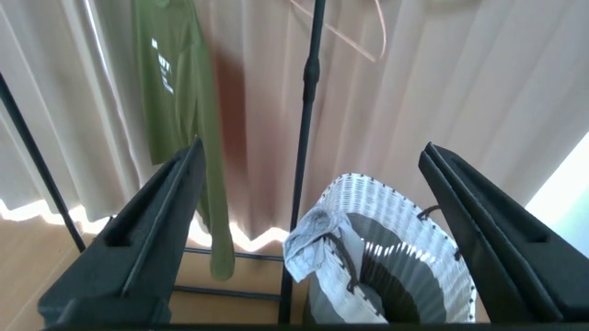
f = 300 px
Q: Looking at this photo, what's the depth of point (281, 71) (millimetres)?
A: 793mm
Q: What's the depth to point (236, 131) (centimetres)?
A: 91.4cm
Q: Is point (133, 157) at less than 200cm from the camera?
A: Yep
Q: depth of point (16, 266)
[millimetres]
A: 1000mm
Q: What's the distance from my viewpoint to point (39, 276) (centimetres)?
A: 98.3cm
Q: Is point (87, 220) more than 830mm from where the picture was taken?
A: Yep
